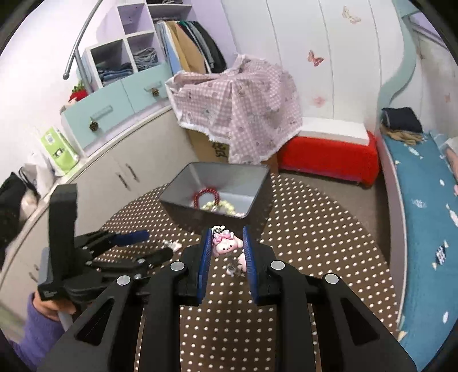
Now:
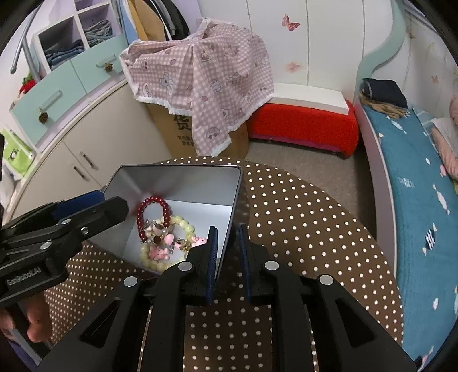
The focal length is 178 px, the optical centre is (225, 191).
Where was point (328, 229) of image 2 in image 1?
[325, 216]
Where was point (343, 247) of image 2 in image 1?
[336, 228]
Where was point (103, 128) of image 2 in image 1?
[148, 146]
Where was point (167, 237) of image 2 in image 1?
hidden
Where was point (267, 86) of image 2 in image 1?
[296, 120]
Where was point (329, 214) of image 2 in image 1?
[327, 207]
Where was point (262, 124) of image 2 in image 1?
[291, 156]
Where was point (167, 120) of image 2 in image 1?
[205, 146]
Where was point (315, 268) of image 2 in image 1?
[315, 240]
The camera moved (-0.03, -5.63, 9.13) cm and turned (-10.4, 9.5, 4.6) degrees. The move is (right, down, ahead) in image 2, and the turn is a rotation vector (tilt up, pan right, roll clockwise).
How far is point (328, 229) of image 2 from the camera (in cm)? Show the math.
Match in image 1: (325, 216)
Lens distortion: too large to triangulate
Estimated depth ≈ 16.0 cm
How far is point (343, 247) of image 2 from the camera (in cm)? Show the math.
Match in image 1: (336, 228)
Lens distortion: too large to triangulate
Estimated depth ≈ 14.4 cm
